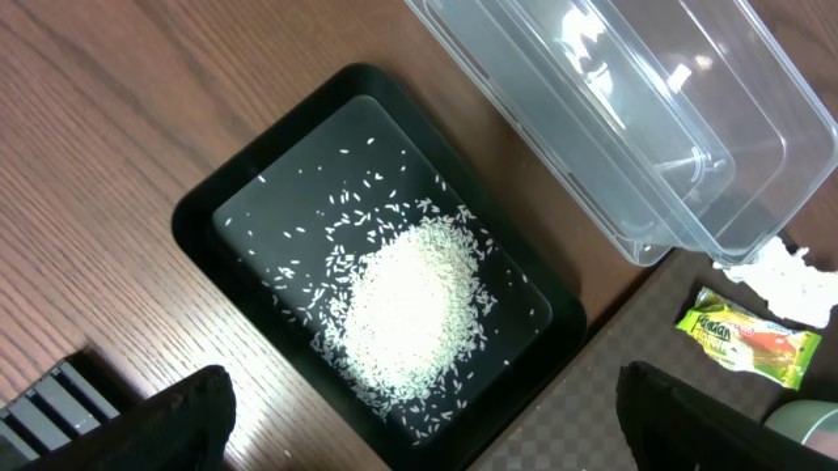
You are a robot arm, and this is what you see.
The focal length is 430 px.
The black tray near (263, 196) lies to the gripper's left.
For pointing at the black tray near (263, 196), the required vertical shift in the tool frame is down.
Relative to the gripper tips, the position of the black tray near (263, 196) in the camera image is higher.
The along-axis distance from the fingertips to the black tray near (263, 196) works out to 0.235 m.
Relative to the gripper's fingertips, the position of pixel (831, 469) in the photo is lower.
